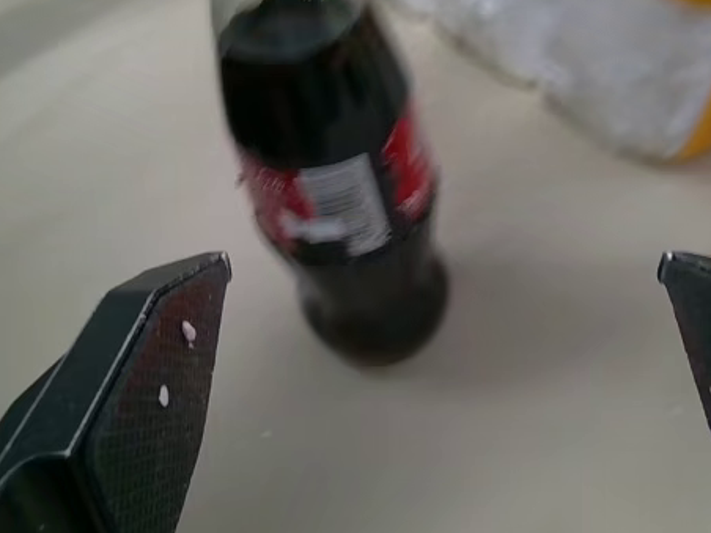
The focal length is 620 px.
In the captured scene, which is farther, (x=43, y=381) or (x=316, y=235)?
(x=316, y=235)

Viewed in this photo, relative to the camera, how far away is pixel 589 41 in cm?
23.0

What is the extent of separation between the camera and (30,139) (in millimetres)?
347

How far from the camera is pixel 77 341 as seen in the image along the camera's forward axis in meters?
0.069

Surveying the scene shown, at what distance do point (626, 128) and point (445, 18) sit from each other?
0.348 feet

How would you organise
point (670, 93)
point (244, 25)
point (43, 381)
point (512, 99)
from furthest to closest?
point (512, 99) → point (670, 93) → point (244, 25) → point (43, 381)

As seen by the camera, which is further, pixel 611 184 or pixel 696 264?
pixel 611 184

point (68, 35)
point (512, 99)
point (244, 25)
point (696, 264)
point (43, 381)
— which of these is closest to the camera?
point (43, 381)

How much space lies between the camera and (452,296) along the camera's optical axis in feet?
0.797

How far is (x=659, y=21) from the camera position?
19.8 centimetres

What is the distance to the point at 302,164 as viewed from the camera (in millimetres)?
149

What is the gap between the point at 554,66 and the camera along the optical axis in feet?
0.841

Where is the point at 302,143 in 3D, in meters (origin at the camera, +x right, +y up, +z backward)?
(-0.012, 0.029, -0.145)

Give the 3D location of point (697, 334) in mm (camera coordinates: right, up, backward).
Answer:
(50, -10, -91)

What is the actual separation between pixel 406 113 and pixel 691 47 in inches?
4.43

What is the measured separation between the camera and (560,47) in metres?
0.246

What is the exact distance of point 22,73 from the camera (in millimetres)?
387

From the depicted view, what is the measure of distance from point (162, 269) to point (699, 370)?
0.259ft

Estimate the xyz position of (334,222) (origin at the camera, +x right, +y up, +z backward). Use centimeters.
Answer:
(-0.5, 1.2, -16.2)

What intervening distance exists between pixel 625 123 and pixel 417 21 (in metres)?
0.136

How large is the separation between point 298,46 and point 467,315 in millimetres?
135

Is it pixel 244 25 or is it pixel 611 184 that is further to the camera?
pixel 611 184

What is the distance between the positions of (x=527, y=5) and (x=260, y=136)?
154 mm
